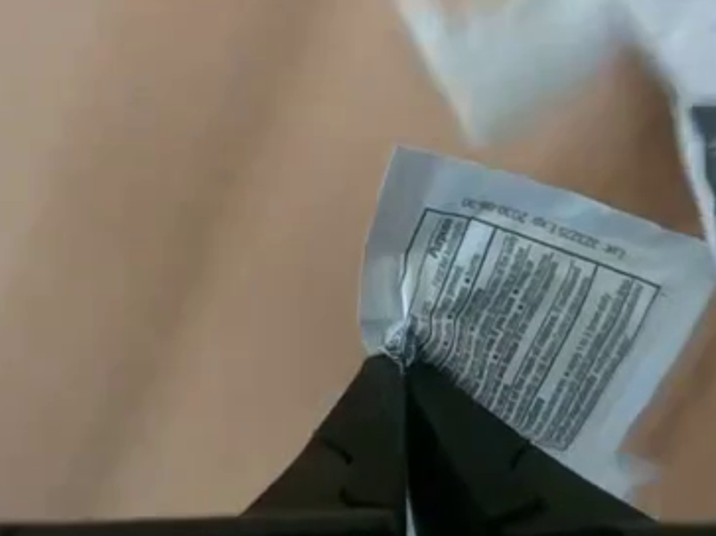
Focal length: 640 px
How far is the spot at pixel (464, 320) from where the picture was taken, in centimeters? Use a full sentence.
From the viewpoint of this photo, the spot at pixel (464, 320) is 11 cm away.

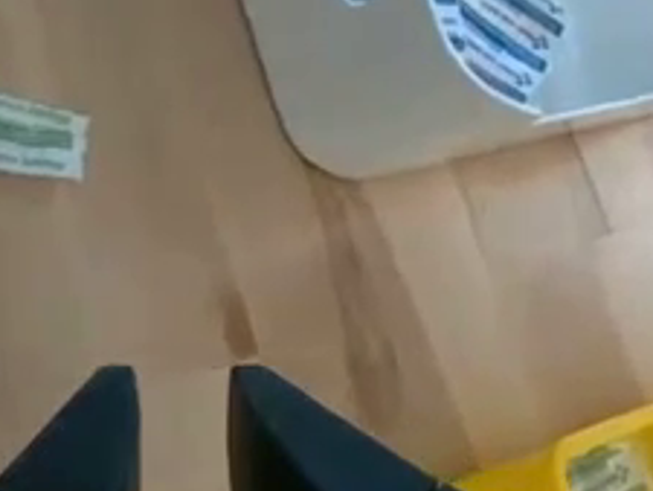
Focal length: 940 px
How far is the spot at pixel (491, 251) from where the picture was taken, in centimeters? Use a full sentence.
From the viewpoint of this photo, the spot at pixel (491, 251) is 32 cm away.

